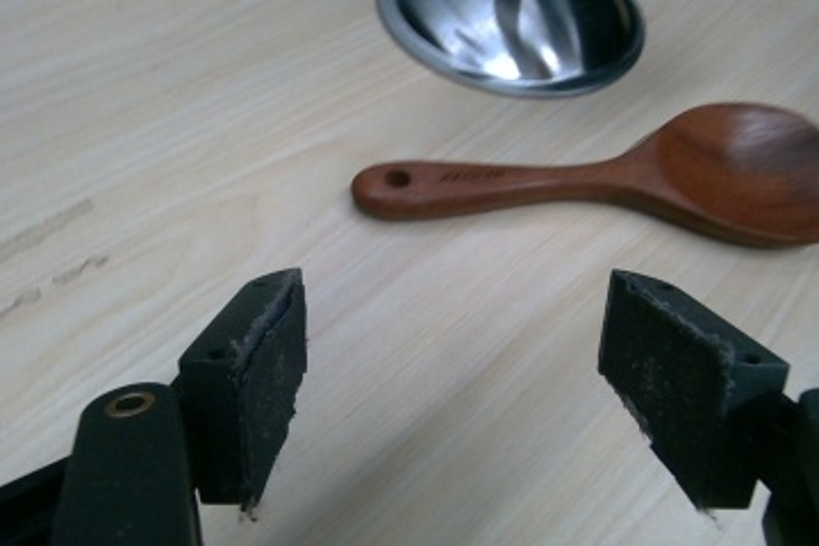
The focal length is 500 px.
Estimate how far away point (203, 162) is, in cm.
20.1
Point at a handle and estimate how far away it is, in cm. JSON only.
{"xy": [406, 189], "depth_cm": 18.6}
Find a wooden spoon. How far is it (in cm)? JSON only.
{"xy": [738, 174], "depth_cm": 21.3}
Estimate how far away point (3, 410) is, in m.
0.15
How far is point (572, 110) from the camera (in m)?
0.23
